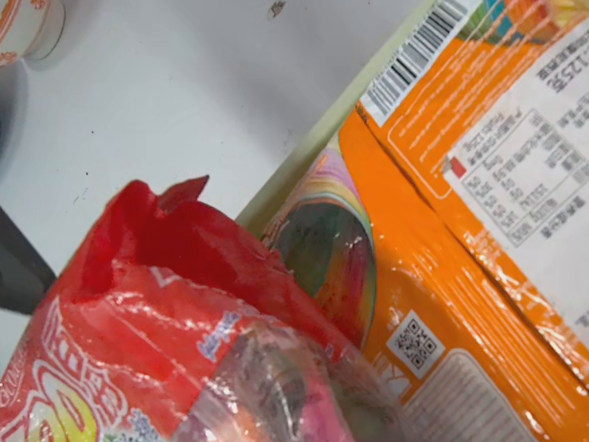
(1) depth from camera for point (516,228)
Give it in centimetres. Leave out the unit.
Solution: 12.0
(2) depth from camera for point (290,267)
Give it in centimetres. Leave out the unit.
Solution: 16.2
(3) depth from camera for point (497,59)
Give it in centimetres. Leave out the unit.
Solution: 13.3
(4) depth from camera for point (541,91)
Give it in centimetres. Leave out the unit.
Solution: 12.5
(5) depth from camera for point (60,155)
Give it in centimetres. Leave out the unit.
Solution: 38.2
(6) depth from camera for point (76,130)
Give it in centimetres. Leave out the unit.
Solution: 37.8
